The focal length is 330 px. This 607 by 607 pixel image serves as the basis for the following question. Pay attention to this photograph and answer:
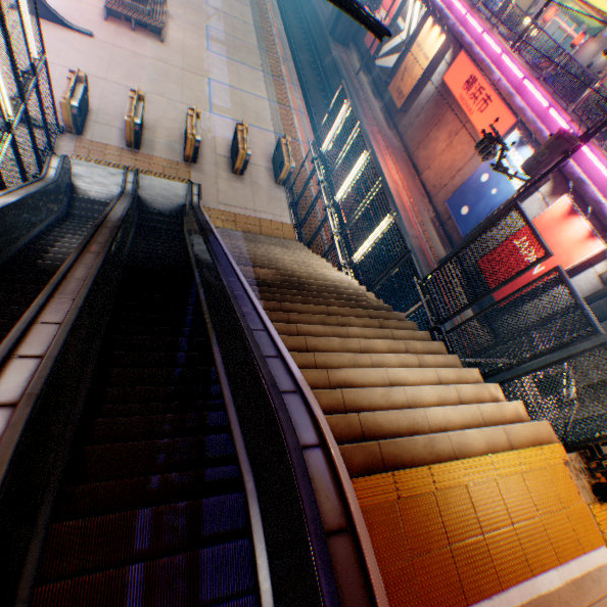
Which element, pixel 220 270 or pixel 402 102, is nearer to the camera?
pixel 220 270

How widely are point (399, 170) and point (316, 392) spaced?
20425 mm

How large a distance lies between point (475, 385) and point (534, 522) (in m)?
1.92

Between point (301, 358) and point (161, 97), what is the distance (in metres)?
15.7

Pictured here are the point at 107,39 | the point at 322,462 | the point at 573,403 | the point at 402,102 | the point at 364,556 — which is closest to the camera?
the point at 364,556

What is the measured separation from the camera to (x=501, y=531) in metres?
3.47

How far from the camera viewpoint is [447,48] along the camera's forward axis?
1990 cm

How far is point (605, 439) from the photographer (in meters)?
4.31

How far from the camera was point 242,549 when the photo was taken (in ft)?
8.41

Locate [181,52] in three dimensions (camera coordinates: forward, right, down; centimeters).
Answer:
(1760, -648, -1326)

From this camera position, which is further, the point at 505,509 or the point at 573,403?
the point at 573,403

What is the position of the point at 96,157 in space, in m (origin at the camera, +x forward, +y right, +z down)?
(11.70, -7.36, -5.16)

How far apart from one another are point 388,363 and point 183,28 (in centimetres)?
2311

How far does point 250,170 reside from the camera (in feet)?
48.9

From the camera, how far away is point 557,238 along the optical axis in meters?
13.0

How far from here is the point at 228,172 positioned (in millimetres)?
14209

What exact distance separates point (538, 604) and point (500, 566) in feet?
1.67

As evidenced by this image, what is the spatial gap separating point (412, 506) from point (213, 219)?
1152 cm

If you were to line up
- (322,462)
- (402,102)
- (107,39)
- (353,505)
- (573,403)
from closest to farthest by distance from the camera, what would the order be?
(353,505), (322,462), (573,403), (107,39), (402,102)

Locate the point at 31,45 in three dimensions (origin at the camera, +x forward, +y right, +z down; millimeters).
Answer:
(8494, -6985, -6600)

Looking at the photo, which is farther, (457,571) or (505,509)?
(505,509)

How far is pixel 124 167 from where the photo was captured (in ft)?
39.3

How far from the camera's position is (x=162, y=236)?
34.9ft
